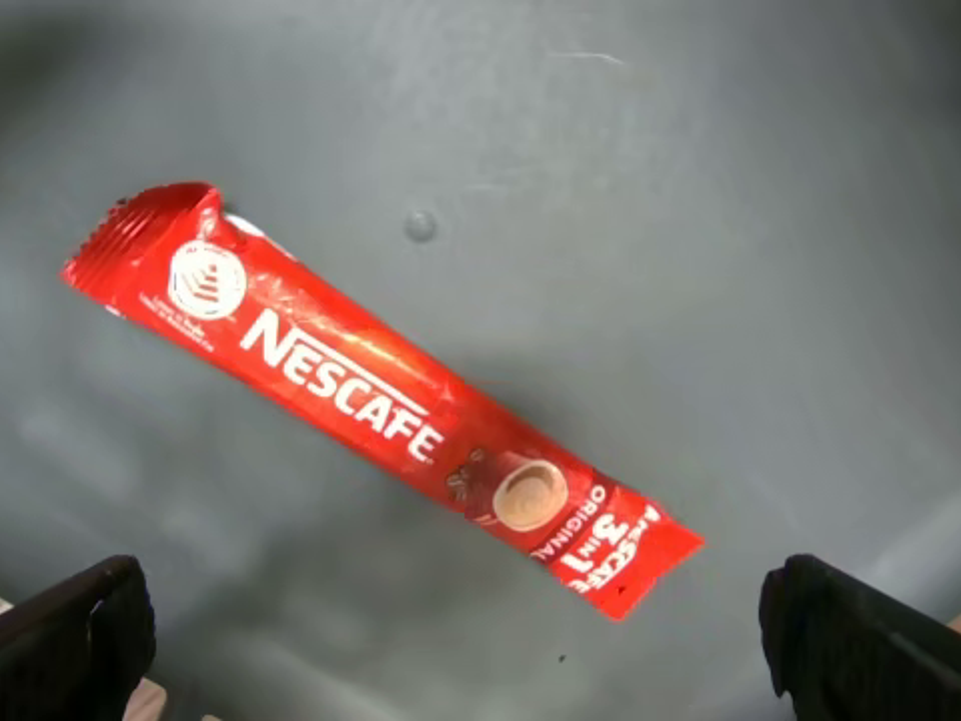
Report fingertip-to-red sachet @ [177, 263] range. Answer in a sentence.
Answer:
Right now, the red sachet @ [177, 263] is 8.2 cm from the gripper tips.
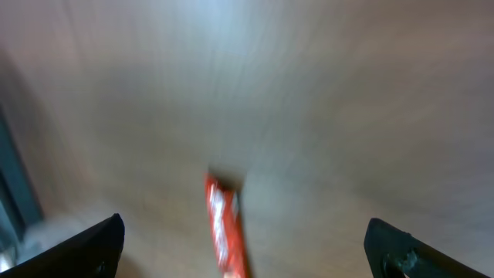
Report fingertip-to-red sachet @ [221, 198] range. Answer in a sentence.
Answer:
Right now, the red sachet @ [221, 198] is 10.9 cm from the gripper tips.
